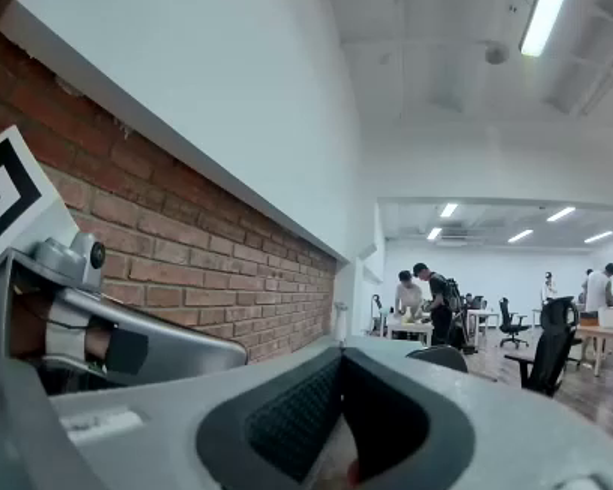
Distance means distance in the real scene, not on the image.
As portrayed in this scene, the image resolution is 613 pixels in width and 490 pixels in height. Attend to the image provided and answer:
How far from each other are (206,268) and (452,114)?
2.883 metres

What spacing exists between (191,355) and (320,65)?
59.76 inches

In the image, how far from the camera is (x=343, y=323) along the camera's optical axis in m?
1.683

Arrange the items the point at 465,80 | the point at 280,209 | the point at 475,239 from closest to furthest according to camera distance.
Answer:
1. the point at 280,209
2. the point at 465,80
3. the point at 475,239

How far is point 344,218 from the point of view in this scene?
1793 millimetres

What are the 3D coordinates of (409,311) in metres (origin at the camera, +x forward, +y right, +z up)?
(2.859, 1.402, -0.949)

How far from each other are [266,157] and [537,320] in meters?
6.463

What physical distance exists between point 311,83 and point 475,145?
202.8cm

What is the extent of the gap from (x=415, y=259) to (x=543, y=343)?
4.786 metres

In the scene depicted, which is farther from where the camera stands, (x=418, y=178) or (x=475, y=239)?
(x=475, y=239)

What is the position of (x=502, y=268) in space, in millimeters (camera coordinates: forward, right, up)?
(4100, 4557, -609)

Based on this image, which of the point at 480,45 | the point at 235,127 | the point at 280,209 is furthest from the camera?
the point at 480,45

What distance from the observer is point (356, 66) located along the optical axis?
1672 millimetres

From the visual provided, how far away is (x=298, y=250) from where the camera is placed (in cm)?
132.1

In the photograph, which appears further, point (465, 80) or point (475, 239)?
point (475, 239)

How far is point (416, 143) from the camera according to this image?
7.034 feet

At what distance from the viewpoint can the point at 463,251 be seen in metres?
4.623

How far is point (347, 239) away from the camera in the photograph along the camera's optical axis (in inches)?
75.39

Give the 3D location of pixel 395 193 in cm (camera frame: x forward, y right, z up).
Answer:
(213.8, 90.4, 53.1)

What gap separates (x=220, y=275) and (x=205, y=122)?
1.572 ft

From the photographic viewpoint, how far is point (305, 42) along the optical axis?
91.9 cm

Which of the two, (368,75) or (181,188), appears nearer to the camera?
(181,188)

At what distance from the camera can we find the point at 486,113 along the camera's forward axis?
6.188ft
